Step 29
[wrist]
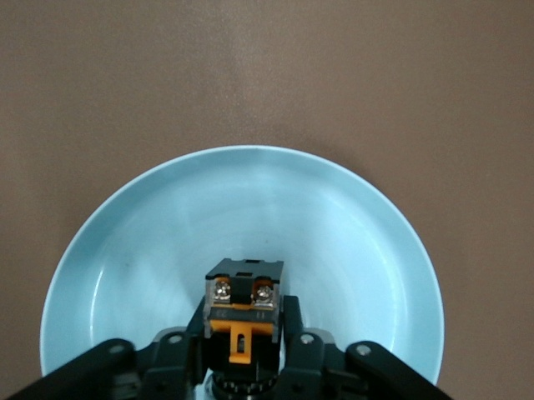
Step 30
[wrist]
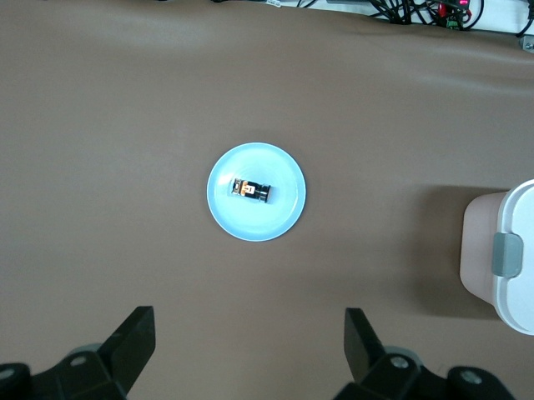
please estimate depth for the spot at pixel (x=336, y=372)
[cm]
about 62.9 centimeters
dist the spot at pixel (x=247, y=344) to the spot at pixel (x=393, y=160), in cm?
about 45.5 centimeters
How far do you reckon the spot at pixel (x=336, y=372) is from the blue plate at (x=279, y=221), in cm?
about 31.7 centimeters
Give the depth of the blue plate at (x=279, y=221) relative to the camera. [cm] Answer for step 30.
about 62.2 centimeters
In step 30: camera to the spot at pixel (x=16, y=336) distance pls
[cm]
about 62.5 centimeters
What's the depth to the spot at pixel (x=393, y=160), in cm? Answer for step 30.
about 62.9 centimeters
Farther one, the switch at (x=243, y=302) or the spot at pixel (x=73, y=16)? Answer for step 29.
the spot at pixel (x=73, y=16)
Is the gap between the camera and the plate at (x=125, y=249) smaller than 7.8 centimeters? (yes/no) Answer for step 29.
no
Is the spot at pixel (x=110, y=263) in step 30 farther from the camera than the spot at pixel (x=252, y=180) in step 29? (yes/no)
yes
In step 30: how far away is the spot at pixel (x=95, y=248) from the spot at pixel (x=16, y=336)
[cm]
about 22.9 centimeters
